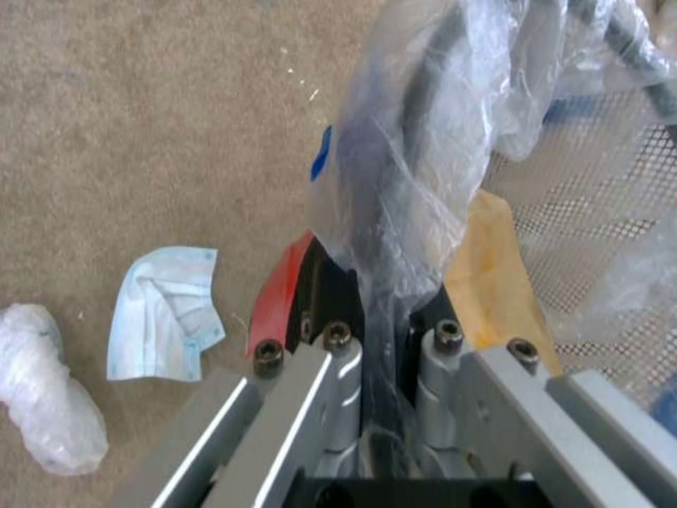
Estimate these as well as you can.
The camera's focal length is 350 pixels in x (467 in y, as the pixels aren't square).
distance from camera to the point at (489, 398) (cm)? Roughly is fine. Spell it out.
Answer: eight centimetres
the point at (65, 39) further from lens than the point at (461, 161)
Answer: yes
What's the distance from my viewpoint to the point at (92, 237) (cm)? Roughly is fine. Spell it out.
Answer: thirty-seven centimetres
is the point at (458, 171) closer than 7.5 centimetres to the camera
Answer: no
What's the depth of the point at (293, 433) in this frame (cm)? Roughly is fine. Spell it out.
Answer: six centimetres
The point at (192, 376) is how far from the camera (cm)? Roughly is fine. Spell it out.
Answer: thirty-six centimetres
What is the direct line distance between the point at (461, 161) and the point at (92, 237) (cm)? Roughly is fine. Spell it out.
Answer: forty-one centimetres
